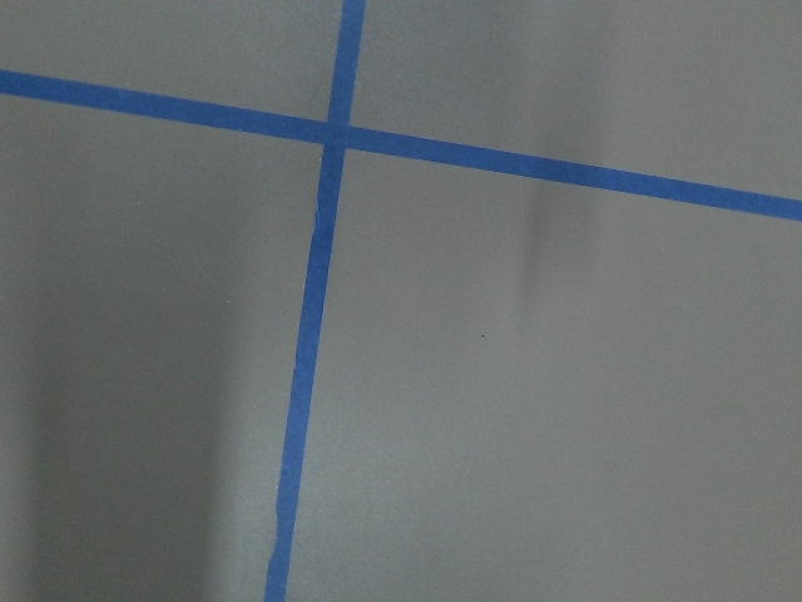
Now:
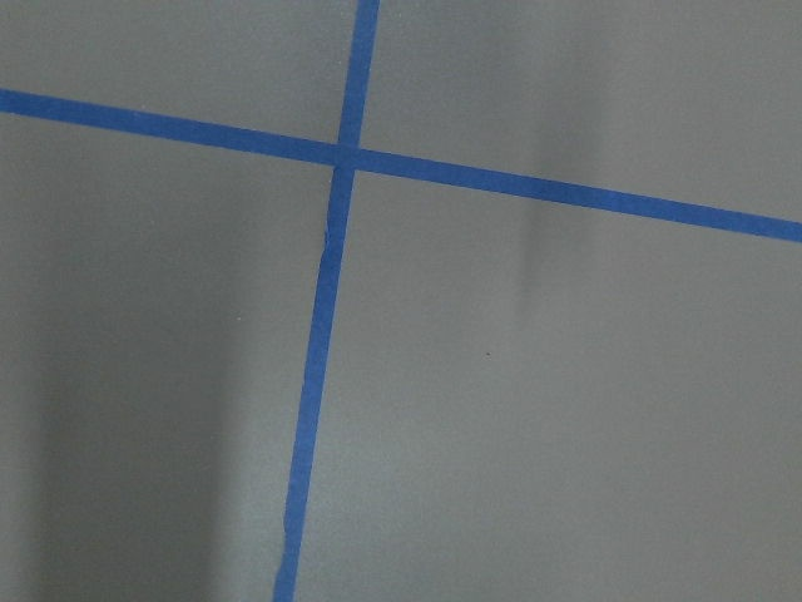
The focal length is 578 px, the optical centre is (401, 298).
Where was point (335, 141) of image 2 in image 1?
[325, 118]
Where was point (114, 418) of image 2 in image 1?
[102, 403]
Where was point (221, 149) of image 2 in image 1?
[208, 128]
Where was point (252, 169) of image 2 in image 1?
[240, 148]
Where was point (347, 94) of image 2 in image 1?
[337, 71]
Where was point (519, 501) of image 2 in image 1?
[515, 485]
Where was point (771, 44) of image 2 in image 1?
[770, 18]
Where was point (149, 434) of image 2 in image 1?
[138, 419]
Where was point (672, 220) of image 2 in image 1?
[670, 198]
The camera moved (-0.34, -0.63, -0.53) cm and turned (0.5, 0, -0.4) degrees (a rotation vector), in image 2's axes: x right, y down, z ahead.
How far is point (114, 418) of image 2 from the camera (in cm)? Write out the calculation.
Match in image 1: (102, 403)
Lens distortion: small
Without the rotation = (102, 403) rotated by (-0.5, 0, 0.4) degrees = (101, 406)
Shift in x = 101 - 114 = -13 px
Pixels from centre = 101 - 401 = -300 px
Depth = (focal length * move right - pixels from centre * move ahead) / shift = (578 * (-0.34) - (-300) * (-0.53)) / (-13) = (-196.52 - 159) / (-13) = -355.52 / (-13) = 27.3 cm
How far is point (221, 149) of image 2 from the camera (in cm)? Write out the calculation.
Match in image 1: (208, 128)
Lens distortion: small
Without the rotation = (208, 128) rotated by (-0.5, 0, 0.4) degrees = (210, 132)
Shift in y = 132 - 149 = -17 px
Pixels from centre = 132 - 298 = -166 px
Depth = (focal length * move down - pixels from centre * move ahead) / shift = (578 * (-0.63) - (-166) * (-0.53)) / (-17) = (-364.14 - 87.98) / (-17) = -452.12 / (-17) = 26.6 cm
